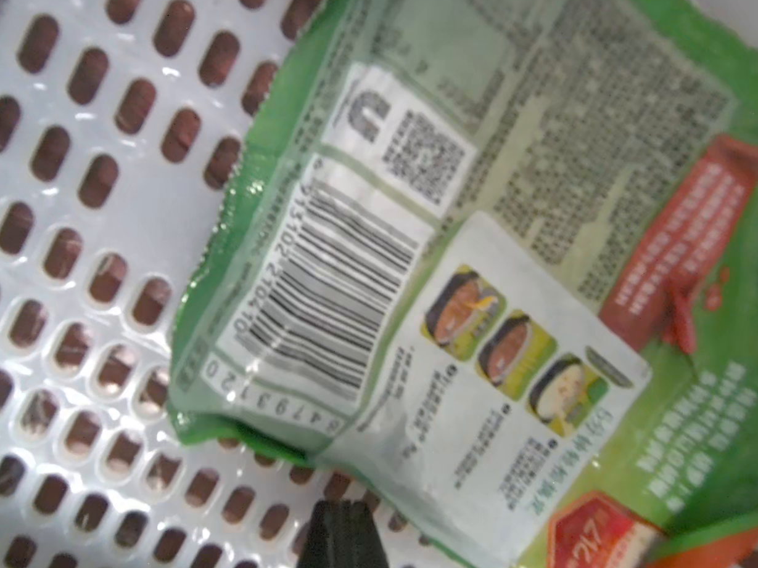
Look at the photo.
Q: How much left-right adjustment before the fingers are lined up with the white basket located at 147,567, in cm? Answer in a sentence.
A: The arm's lateral step to align the jaws with the white basket located at 147,567 is 4.8 cm to the left.
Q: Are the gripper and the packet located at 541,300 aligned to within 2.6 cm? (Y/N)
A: N
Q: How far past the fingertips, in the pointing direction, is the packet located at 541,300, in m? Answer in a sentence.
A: In the gripper's forward direction, the gap from the tips to the packet located at 541,300 measures 0.013 m.
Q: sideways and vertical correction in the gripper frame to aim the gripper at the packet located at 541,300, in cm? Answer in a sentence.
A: To center the packet located at 541,300 on the tool axis, the gripper moves 4.0 cm to the right and 4.7 cm up.
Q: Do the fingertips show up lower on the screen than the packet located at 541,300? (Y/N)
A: Y.
